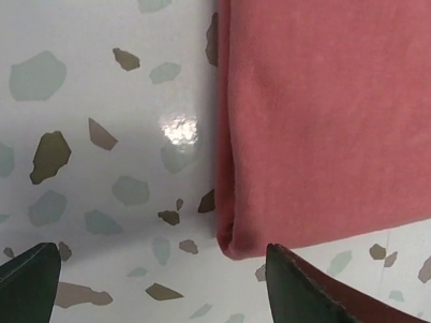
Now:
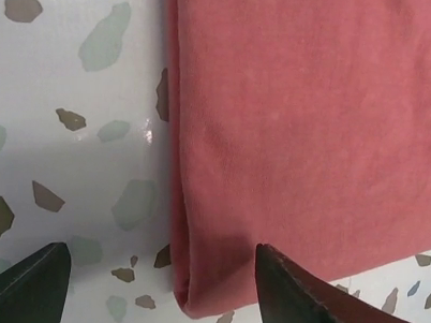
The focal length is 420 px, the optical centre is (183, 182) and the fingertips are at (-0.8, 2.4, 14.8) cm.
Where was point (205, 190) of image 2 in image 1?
[251, 130]
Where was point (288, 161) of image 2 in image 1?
[332, 105]
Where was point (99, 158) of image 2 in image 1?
[150, 99]
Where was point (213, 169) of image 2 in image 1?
[260, 109]
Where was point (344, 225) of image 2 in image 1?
[385, 174]
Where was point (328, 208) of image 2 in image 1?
[370, 156]
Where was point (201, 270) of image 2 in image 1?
[245, 212]
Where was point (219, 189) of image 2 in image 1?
[265, 130]
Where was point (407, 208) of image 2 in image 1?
out of view
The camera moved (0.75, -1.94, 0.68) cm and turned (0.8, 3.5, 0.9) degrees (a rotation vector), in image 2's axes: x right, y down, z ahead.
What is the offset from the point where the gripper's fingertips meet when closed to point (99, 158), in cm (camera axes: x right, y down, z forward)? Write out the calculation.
Same point in image 1: (150, 99)
Lens distortion: small
With the camera's turn undone = (150, 99) rotated by (-0.8, -3.5, -0.9) degrees = (123, 105)
Shift in y = 105 − 158 = -53 px
Pixels from centre = 105 − 182 = -77 px
Depth = (focal length × move down − pixels from centre × move ahead) / shift = (420 × (-1.94) − (-77) × 0.68) / (-53) = (-814.8 − (-52.36)) / (-53) = -762.44 / (-53) = 14.4 cm
Right of the camera = (x − centre x) × depth / focal length = (99 − 183) × 14.4 / 420 = -2.9 cm
Down from the camera = (y − centre y) × depth / focal length = (158 − 182) × 14.4 / 420 = -0.8 cm
From the fingertips = (right, down, depth) − fingertips = (-2.9, -0.8, 14.4) − (-0.8, 2.4, 14.8) = (-2.1, -3.2, -0.4) cm
Is that point where the fingertips would close? no
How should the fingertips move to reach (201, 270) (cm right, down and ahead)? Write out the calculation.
Same point in image 1: (245, 212)
Lens distortion: small
With the camera's turn undone = (245, 212) rotated by (-0.8, -3.5, -0.9) degrees = (220, 217)
Shift in y = 217 − 270 = -53 px
Pixels from centre = 217 − 182 = 35 px
Depth = (focal length × move down − pixels from centre × move ahead) / shift = (420 × (-1.94) − 35 × 0.68) / (-53) = (-814.8 − 23.8) / (-53) = -838.6 / (-53) = 15.8 cm
Right of the camera = (x − centre x) × depth / focal length = (201 − 183) × 15.8 / 420 = 0.7 cm
Down from the camera = (y − centre y) × depth / focal length = (270 − 182) × 15.8 / 420 = 3.3 cm
From the fingertips = (right, down, depth) − fingertips = (0.7, 3.3, 15.8) − (-0.8, 2.4, 14.8) = (1.5, 0.9, 1.0) cm
Is that point where the fingertips would close? maybe
